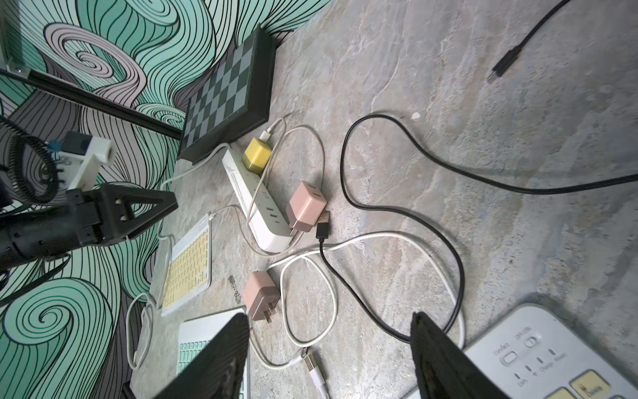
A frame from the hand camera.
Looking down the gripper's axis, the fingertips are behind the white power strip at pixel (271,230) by 0.163 m.
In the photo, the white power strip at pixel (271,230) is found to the left of the gripper.
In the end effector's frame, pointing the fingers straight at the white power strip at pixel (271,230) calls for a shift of 0.067 m to the left and 0.067 m down.
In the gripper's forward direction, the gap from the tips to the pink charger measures 0.163 m.
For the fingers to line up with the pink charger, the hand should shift 0.022 m to the left.
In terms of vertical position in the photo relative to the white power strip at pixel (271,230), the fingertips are further down.
